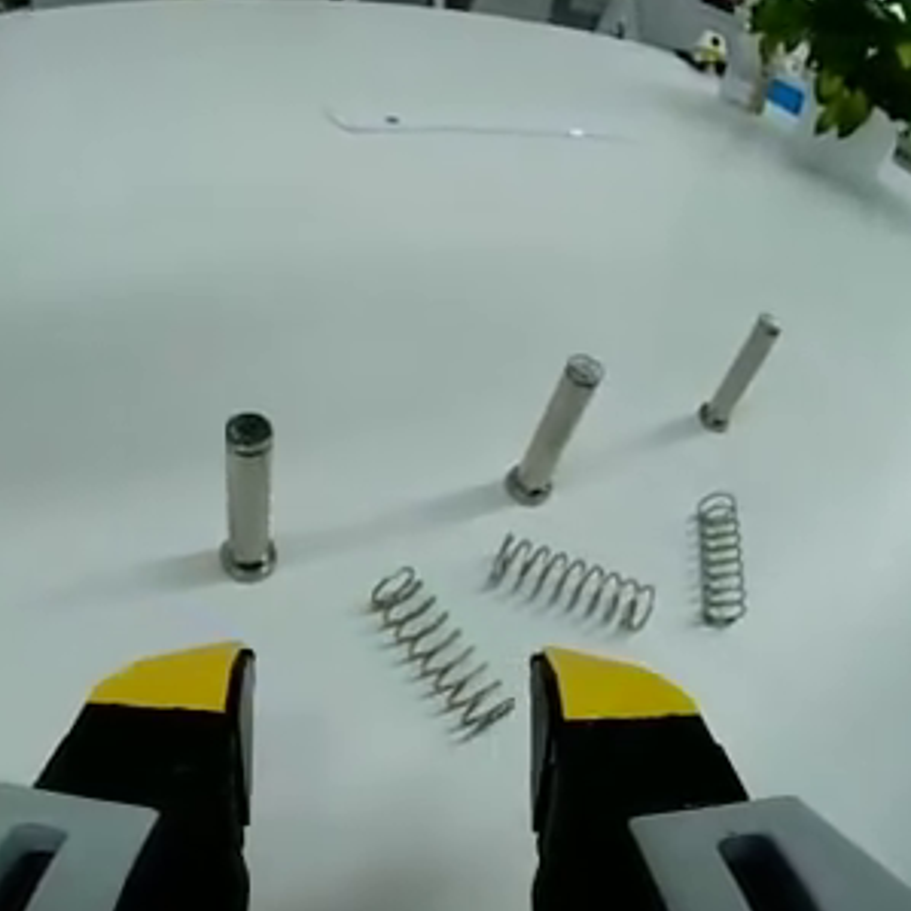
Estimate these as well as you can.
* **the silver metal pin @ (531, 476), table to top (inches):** 2.3
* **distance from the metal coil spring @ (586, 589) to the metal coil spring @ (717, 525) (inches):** 2.6
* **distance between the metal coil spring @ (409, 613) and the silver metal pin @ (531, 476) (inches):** 2.6
